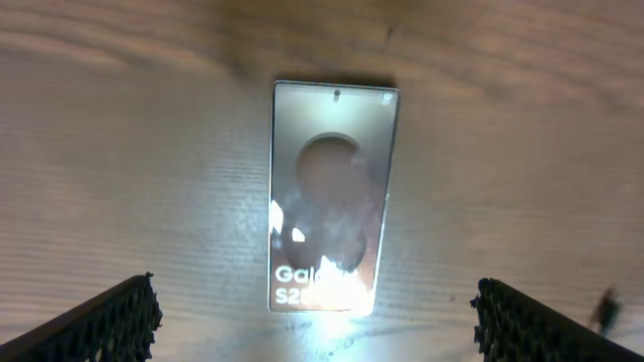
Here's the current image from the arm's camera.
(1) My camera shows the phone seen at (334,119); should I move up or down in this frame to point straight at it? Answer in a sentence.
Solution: For the fingers to point right at the phone, the wrist-cam view says move up.
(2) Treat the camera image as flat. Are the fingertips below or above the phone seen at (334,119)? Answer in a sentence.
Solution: In the camera image, the fingertips are below the phone seen at (334,119).
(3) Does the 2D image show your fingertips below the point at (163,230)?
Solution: Yes.
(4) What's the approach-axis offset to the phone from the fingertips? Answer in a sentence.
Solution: The gripper's remaining advance to be level with the phone is 13 cm.
